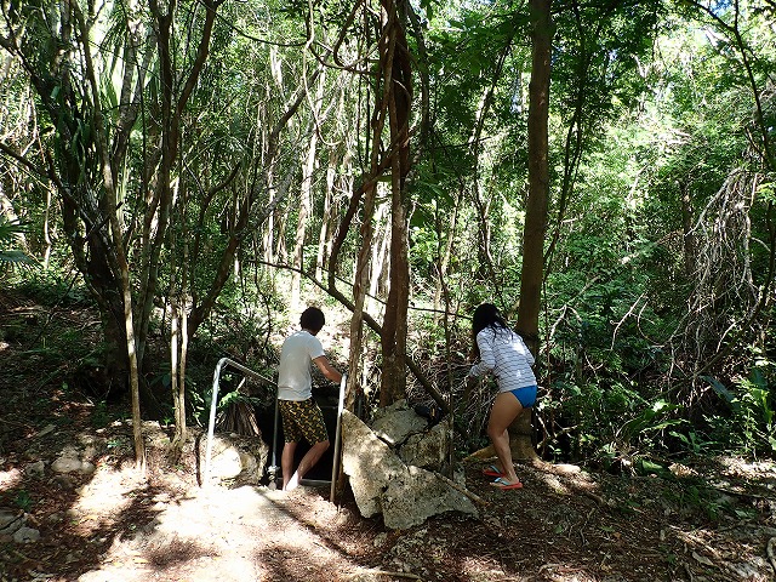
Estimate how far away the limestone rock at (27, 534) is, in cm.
348.2
